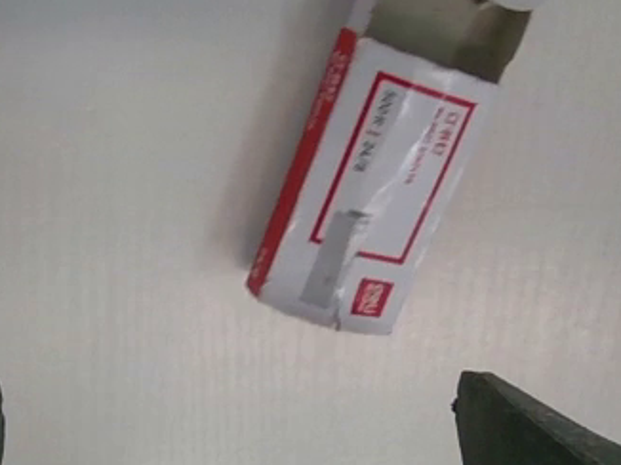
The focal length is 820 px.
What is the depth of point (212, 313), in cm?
22.1
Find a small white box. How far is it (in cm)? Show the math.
Location: (444, 4)
Opposite edges: (316, 97), (463, 165)
Size in pixels = sqrt((463 - 316)**2 + (165 - 97)**2) = 162 px
True size ~ 3.9 cm
Depth = focal length * true size / size in pixels = 820 * 3.9 / 162 = 19.7 cm
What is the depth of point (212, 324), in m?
0.222
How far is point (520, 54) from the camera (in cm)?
19.9
